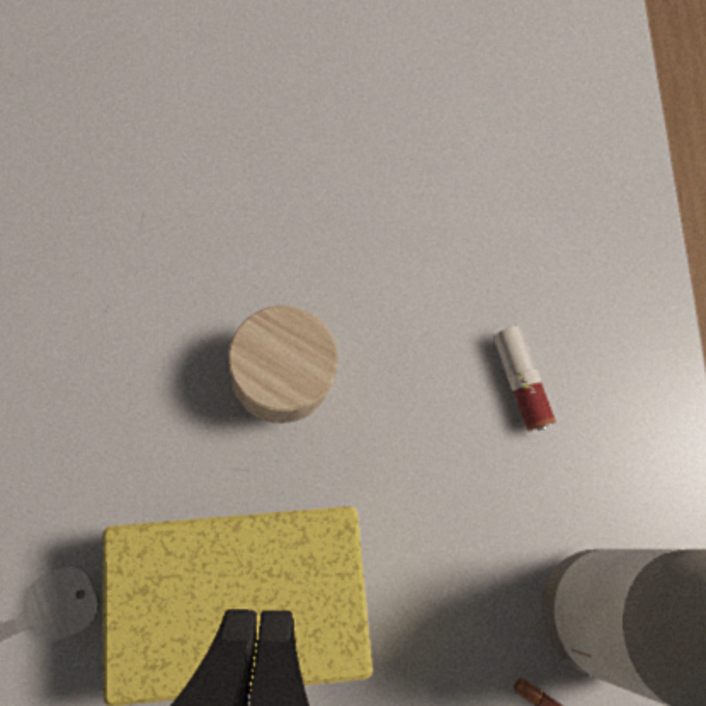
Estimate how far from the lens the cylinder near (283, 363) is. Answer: Estimated at 311 mm.
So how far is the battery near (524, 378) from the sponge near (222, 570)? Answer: About 165 mm, straight-line.
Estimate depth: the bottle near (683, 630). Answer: About 231 mm.
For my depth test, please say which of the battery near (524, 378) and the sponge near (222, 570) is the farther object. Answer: The battery is further.
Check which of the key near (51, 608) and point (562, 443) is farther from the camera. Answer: Point (562, 443), I'd say.
